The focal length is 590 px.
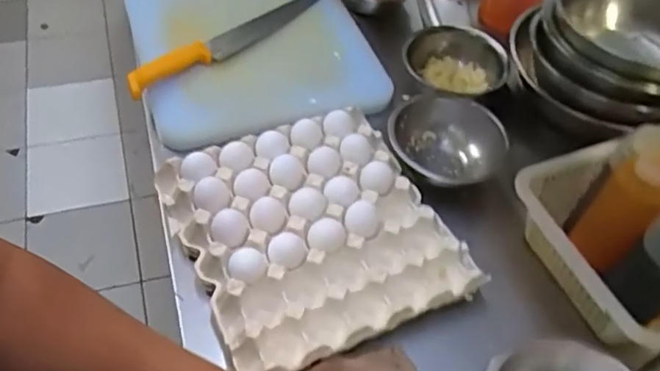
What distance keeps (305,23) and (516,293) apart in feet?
1.610

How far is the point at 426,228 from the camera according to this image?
0.694 m

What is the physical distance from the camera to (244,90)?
86.4cm

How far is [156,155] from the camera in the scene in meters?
0.812

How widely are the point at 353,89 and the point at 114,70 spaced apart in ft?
6.389

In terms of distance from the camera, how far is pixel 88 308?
45.6 cm

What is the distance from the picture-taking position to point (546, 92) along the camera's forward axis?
831mm

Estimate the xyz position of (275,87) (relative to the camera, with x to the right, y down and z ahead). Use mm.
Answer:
(-80, -142, 860)

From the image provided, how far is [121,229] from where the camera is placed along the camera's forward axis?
77.66 inches

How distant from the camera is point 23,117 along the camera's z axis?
7.587 feet

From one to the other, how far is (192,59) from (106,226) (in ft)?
4.216

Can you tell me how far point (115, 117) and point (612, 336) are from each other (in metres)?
2.031

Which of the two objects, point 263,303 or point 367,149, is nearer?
point 263,303

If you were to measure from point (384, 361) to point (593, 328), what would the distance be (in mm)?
247

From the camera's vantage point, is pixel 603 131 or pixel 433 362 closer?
pixel 433 362

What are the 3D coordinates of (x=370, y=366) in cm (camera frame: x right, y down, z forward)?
(4.1, 18.3, 58.8)

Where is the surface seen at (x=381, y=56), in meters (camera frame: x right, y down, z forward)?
(0.083, -0.207, 0.958)

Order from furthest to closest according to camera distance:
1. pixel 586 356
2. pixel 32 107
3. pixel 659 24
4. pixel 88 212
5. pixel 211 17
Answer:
pixel 32 107 → pixel 88 212 → pixel 211 17 → pixel 659 24 → pixel 586 356

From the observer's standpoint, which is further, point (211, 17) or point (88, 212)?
point (88, 212)

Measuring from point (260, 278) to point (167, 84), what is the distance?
0.359m

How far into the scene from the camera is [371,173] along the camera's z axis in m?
0.717

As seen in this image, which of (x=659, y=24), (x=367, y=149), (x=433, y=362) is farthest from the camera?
(x=659, y=24)

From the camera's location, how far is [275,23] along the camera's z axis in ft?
3.247
